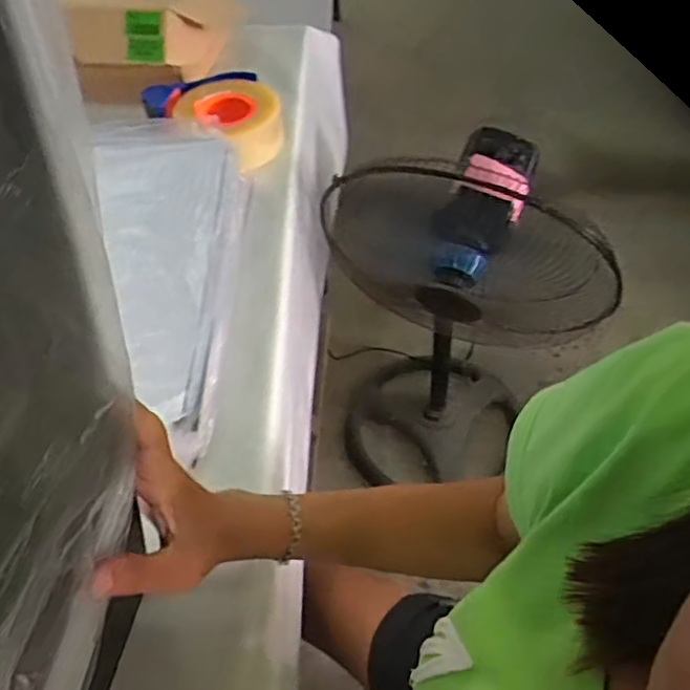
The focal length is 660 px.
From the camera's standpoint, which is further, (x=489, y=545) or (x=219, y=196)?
(x=219, y=196)

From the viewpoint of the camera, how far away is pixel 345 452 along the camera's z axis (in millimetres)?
1593

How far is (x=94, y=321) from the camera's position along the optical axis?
23.5 cm

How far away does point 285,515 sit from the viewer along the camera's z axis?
0.427 m

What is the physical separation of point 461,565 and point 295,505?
0.402 ft

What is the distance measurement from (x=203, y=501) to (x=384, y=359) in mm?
1414

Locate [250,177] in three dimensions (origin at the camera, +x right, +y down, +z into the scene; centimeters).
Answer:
(-11.8, -20.7, 81.9)

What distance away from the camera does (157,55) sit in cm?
83.3

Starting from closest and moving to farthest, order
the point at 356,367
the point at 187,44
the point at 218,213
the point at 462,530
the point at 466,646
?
the point at 466,646
the point at 462,530
the point at 218,213
the point at 187,44
the point at 356,367

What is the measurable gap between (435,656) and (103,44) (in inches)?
33.54

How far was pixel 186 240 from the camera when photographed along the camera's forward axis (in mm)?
688

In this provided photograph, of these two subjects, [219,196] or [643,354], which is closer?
[643,354]

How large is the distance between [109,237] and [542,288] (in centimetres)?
66.7

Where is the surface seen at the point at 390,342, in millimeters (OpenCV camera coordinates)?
(121, -7, 1755)

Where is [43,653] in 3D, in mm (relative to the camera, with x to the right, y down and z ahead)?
(-123, 125, 268)

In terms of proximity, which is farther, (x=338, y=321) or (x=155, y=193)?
(x=338, y=321)

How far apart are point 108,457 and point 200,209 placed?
48.3 centimetres

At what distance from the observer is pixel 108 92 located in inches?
36.41

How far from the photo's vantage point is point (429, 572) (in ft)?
1.505

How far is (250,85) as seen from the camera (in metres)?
0.859

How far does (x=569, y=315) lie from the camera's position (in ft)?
3.617

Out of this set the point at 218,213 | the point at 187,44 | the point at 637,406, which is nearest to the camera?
the point at 637,406

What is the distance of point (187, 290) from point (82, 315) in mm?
414
